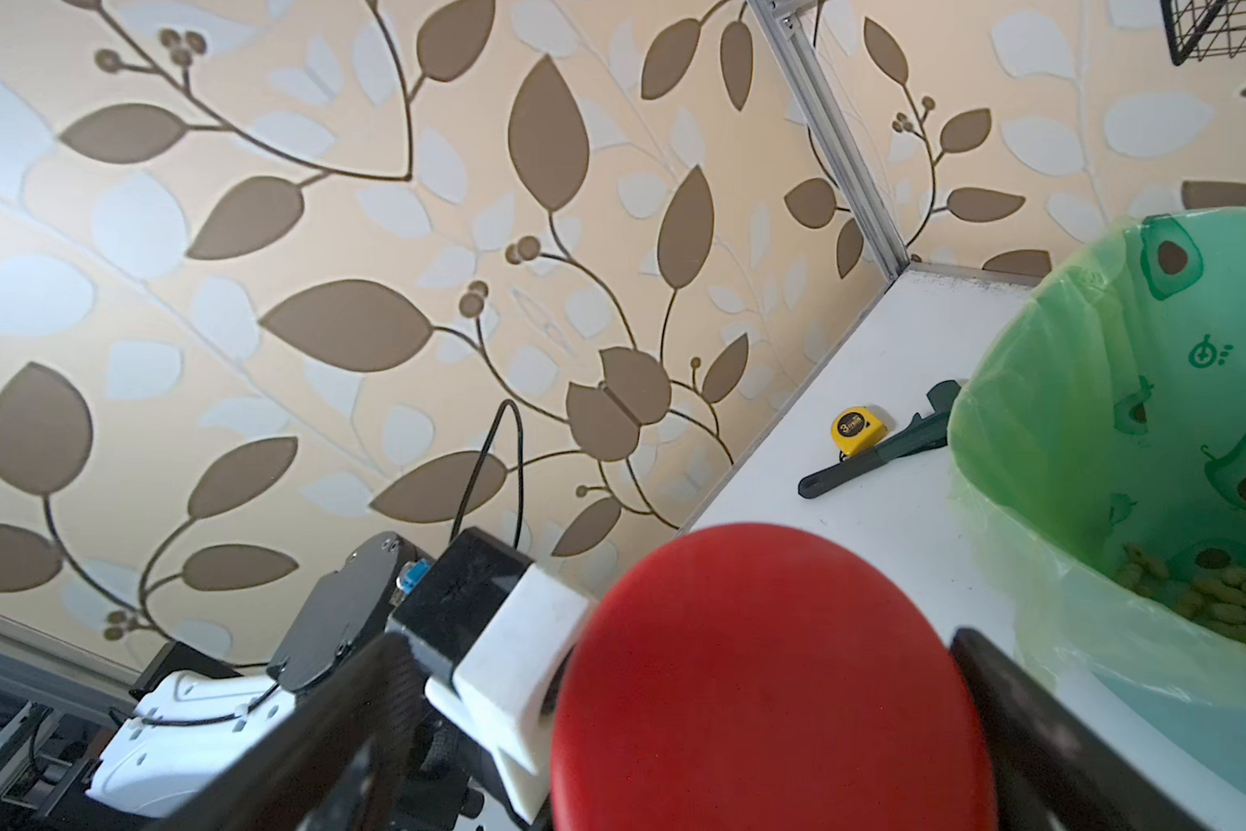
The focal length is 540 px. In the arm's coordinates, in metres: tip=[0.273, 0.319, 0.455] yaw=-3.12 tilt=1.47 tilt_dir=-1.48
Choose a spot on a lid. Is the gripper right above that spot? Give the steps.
Lid: pixel (768, 683)
Going straight down, the gripper lands at: (673, 663)
Error right in the image ≈ 0.019 m
Error up in the image ≈ -0.009 m
Image right, in the arm's axes = (cos(yaw), sin(yaw)) = (cos(-3.12), sin(-3.12)) = (-1.000, -0.022)
Image up, in the arm's axes = (-sin(yaw), cos(yaw)) = (0.022, -1.000)
Move = error right × image right + error up × image up = 0.019 × (-1.000, -0.022) + (-0.009) × (0.022, -1.000) = (-0.019, 0.009) m
Target = tip + move = (0.273, 0.319) + (-0.019, 0.009) = (0.254, 0.328) m
Length of the move = √((-0.019)² + 0.009²) = 0.021 m
Lined up (within 0.02 m)? 0.021 ≥ 0.02, so no
